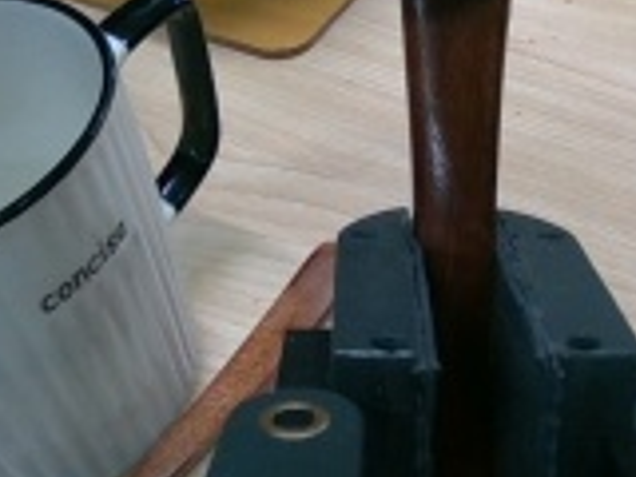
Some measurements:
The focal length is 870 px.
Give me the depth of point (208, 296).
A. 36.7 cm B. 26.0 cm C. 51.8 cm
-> B
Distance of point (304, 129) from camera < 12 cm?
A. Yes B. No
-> B
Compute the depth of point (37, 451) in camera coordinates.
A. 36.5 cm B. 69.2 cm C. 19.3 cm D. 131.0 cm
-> C
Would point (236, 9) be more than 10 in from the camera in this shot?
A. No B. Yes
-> B
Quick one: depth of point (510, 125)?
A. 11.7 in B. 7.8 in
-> A
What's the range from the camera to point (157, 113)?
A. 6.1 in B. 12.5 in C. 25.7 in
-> B
